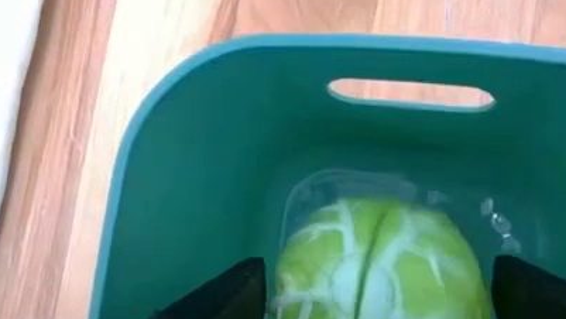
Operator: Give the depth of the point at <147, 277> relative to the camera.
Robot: Approx. 9.7 centimetres
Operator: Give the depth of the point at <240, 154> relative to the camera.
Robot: Approx. 11.7 centimetres
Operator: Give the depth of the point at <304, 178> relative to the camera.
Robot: Approx. 13.6 centimetres
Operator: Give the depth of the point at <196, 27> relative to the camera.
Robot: Approx. 16.1 centimetres
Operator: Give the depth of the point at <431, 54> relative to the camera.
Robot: Approx. 7.5 centimetres
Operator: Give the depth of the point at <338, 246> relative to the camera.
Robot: Approx. 9.3 centimetres
